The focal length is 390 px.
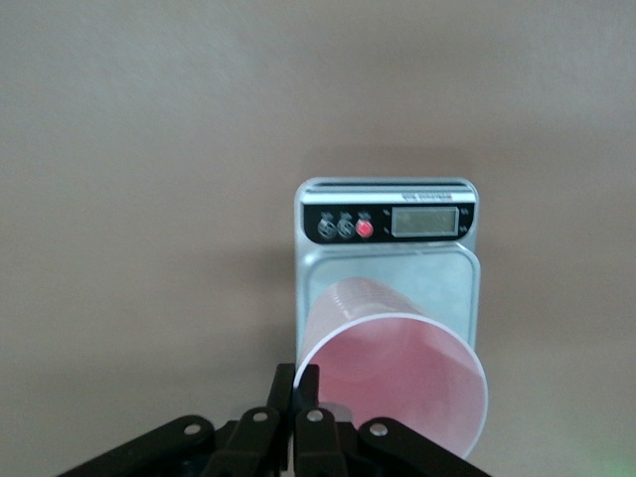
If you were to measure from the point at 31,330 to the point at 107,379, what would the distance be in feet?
0.229

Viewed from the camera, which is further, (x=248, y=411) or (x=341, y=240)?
(x=341, y=240)

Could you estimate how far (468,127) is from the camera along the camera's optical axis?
12.39 inches

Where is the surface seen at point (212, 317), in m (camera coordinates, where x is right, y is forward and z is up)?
(-0.091, 0.320, -0.062)

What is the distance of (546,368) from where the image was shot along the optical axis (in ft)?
1.240

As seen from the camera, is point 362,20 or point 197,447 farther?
point 362,20

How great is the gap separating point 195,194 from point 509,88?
0.266m

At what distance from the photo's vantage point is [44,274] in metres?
0.293

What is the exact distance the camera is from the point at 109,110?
275 mm

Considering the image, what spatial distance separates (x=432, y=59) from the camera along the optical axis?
299 millimetres

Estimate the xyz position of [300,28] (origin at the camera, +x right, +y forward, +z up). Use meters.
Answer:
(-0.015, 0.281, 0.158)

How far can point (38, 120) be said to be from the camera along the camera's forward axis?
0.885 feet

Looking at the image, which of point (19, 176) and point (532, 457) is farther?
point (532, 457)

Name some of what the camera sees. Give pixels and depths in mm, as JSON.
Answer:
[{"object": "pink cup", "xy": [397, 378], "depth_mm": 201}]

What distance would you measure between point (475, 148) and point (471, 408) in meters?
0.232

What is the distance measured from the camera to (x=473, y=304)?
0.318 meters

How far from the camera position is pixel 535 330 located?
367mm

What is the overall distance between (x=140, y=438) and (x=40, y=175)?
0.254 meters
